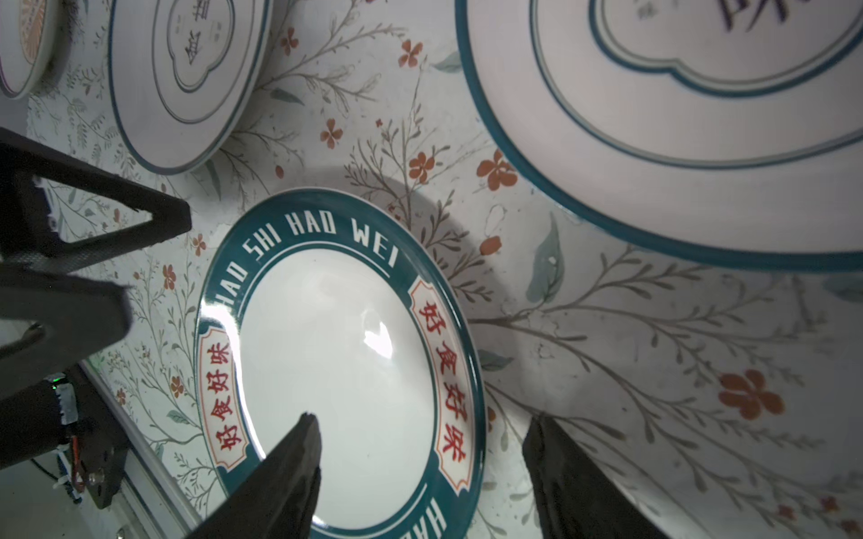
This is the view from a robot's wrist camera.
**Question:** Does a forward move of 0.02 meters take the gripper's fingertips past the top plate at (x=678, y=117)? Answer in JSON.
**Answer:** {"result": false}

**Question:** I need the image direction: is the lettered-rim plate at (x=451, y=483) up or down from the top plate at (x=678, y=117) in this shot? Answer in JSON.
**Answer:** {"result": "down"}

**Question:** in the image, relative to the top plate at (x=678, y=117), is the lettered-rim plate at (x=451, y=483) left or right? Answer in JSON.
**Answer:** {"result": "left"}

